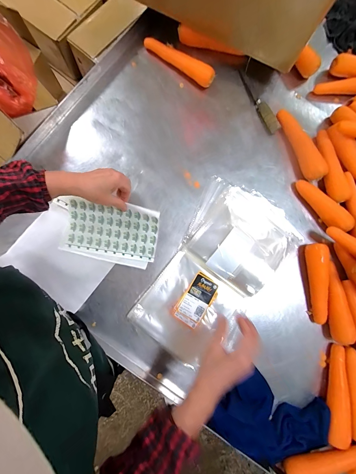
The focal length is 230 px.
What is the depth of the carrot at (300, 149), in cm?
58.3
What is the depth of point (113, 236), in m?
0.511
